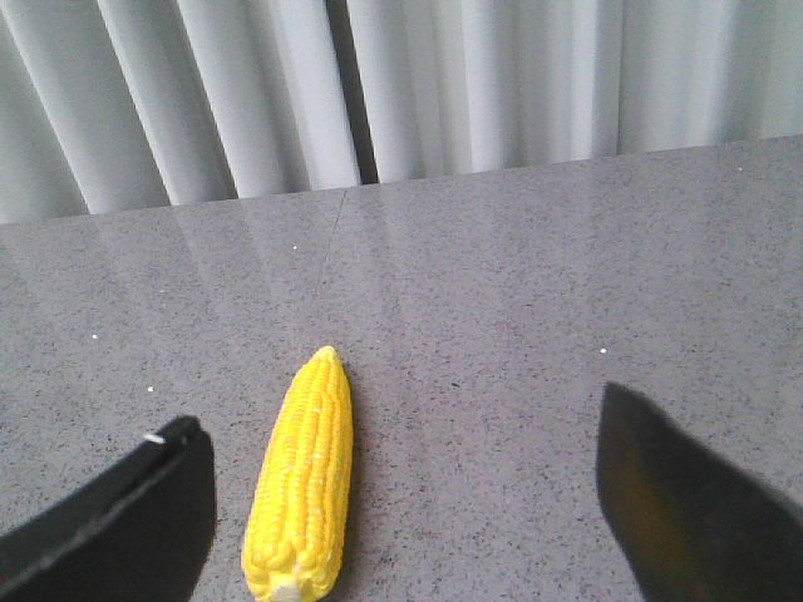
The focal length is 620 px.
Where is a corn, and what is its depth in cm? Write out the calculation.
Location: (308, 477)
Opposite edges: (262, 469), (350, 482)
Span in pixels = √((350 − 262)² + (482 − 469)²) = 89 px
True span ≈ 4.8 cm
Distance = focal length × true span ÷ span in pixels = 620 × 4.8 ÷ 89 = 33.4 cm
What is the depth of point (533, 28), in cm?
66.1
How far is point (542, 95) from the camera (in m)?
0.70
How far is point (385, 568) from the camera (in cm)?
32.3
